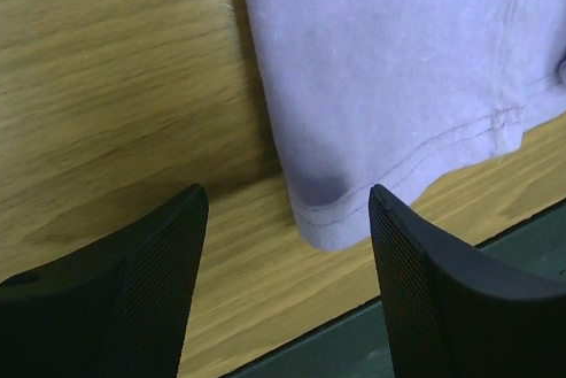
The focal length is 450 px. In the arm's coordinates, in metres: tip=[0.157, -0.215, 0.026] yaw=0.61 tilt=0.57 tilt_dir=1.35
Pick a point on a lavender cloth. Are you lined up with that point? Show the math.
Lavender cloth: pixel (442, 2)
Where the gripper would land: (267, 170)
Gap right in the image ~ 0.064 m
Gap up in the image ~ 0.054 m
Image right, in the arm's axes = (cos(yaw), sin(yaw)) = (cos(0.61), sin(0.61)) = (0.820, 0.573)
Image up, in the arm's axes = (-sin(yaw), cos(yaw)) = (-0.573, 0.820)
Move = gap right * image right + gap up * image up = 0.064 * (0.820, 0.573) + 0.054 * (-0.573, 0.820) = (0.022, 0.081) m
New position = tip + move = (0.157, -0.215) + (0.022, 0.081) = (0.179, -0.134) m
Length of the move = sqrt(0.022**2 + 0.081**2) = 0.084 m
Lined up (within 0.02 m)? 0.084 >= 0.02, so no
